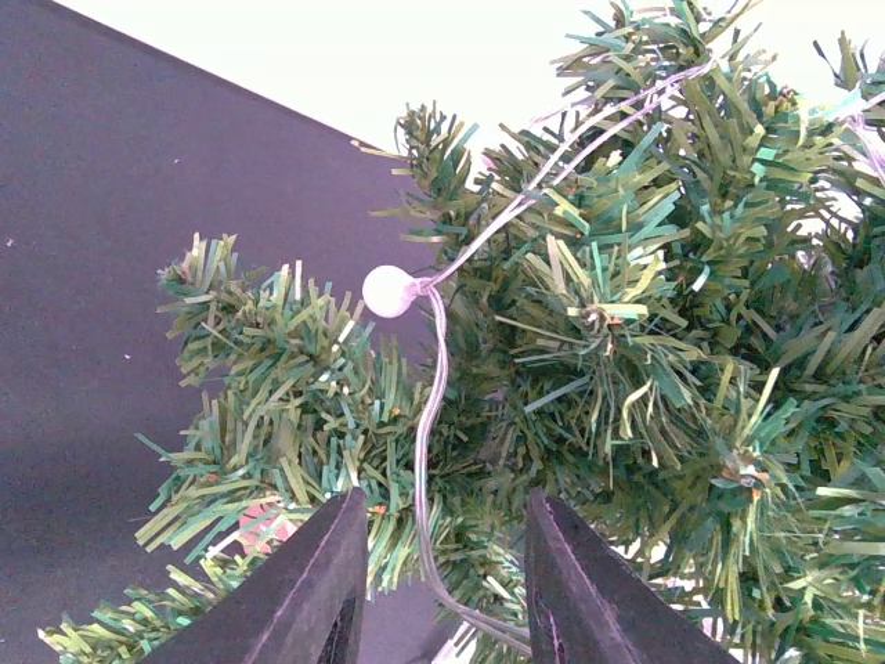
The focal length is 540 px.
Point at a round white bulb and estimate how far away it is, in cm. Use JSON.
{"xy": [389, 287], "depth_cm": 19.0}
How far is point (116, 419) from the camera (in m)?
0.28
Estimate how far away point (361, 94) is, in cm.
53.5
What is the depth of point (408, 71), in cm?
52.3
